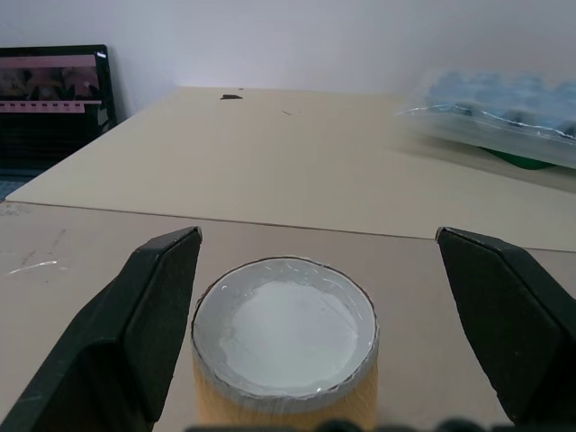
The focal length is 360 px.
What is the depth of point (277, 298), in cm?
10.2
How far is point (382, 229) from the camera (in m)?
0.279
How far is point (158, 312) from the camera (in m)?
0.071
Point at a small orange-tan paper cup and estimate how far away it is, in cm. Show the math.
Pixel: (286, 332)
Endpoints: (192, 339), (377, 345)
Apparent size = sqrt((377 - 192)^2 + (345 - 339)^2) = 185 px
Real size: about 4.9 cm
Depth = focal length * real size / apparent size = 360 * 4.9 / 185 = 9.5 cm
